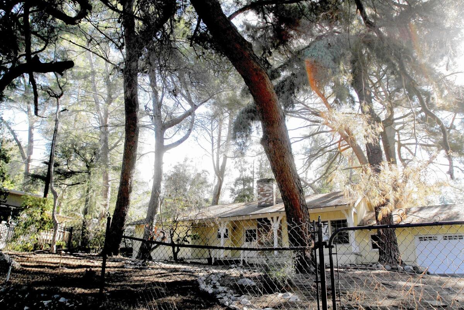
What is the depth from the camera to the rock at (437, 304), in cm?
378.9
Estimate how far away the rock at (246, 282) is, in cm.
492.6
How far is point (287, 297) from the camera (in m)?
4.082
